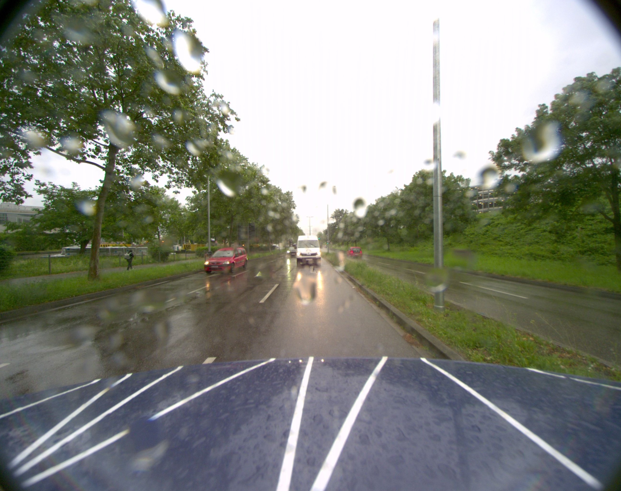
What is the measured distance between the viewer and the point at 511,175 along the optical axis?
1205 centimetres

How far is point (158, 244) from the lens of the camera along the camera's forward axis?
2485 centimetres

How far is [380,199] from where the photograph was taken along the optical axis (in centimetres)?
3833

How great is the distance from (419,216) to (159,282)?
77.5ft

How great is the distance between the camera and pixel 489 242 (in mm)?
23931

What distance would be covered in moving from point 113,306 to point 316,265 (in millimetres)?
12931

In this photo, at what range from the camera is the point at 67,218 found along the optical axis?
21.8 meters

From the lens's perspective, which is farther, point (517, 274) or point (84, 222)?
point (84, 222)

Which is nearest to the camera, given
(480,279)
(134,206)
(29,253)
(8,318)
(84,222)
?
(8,318)

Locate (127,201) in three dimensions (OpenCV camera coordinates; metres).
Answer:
(-11.06, -2.80, 13.11)

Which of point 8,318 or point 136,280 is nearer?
point 8,318

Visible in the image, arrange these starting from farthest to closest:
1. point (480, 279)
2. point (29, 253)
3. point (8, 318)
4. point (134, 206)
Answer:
point (29, 253), point (480, 279), point (134, 206), point (8, 318)

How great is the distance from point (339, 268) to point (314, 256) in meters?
4.01

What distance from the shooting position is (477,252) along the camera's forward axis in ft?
71.2

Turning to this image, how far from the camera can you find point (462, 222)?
21.7 m

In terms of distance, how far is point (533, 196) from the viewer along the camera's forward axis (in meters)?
9.35

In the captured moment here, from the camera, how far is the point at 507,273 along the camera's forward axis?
444 inches

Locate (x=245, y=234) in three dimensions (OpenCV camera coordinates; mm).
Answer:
(-9781, -1963, 32300)

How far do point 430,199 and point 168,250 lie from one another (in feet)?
96.6

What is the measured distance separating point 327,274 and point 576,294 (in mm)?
9781

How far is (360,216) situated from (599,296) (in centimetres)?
4908

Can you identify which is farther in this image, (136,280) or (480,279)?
(480,279)

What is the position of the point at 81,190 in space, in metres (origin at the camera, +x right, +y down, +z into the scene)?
(-24.31, -6.00, 23.02)
